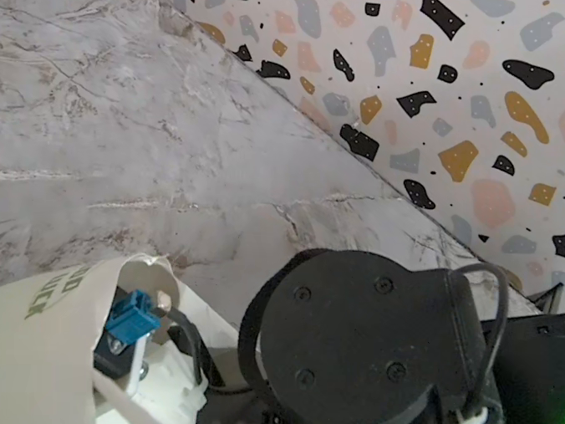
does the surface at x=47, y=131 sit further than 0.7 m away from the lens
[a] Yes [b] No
b
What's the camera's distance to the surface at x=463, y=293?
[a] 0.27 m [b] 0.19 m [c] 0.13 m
b
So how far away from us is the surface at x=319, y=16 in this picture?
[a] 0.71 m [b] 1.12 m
a
